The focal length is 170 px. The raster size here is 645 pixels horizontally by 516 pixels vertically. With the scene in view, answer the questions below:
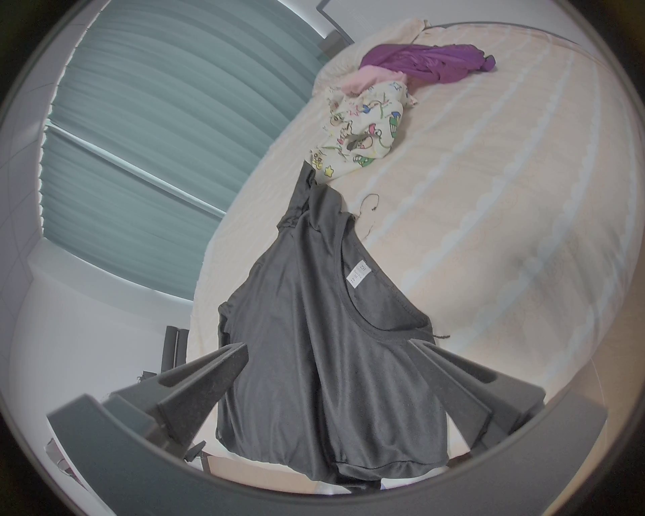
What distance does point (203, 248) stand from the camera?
68.80 inches

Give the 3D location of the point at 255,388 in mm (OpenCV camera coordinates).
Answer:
(-126, 245, 269)

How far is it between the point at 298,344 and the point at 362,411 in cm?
12.5

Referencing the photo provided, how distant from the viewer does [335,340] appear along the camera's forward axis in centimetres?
20.1

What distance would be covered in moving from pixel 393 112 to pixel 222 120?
1494mm

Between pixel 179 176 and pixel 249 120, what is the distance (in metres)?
0.78

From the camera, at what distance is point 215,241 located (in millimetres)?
1135

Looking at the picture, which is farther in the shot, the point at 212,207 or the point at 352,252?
the point at 212,207

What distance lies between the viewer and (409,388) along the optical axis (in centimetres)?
12.4

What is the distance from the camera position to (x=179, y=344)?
5.580 feet

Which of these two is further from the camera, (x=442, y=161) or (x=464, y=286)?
(x=442, y=161)

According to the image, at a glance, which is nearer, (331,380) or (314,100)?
(331,380)

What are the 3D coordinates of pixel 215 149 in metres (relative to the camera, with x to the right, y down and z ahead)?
(-0.894, -0.906, 1.170)

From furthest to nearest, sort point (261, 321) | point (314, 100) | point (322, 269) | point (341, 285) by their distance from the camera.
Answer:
point (314, 100)
point (261, 321)
point (322, 269)
point (341, 285)

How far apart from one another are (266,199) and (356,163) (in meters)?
0.41

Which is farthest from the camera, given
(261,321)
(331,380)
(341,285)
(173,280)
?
(173,280)

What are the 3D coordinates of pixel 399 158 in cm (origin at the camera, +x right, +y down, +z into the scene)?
(12.0, -15.5, 23.4)

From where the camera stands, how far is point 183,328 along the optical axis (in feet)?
6.16

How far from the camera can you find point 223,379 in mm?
65

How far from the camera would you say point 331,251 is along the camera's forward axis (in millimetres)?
257

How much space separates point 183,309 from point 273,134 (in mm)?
2500

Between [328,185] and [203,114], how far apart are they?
4.866 ft

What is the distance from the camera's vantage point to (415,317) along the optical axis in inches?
5.88
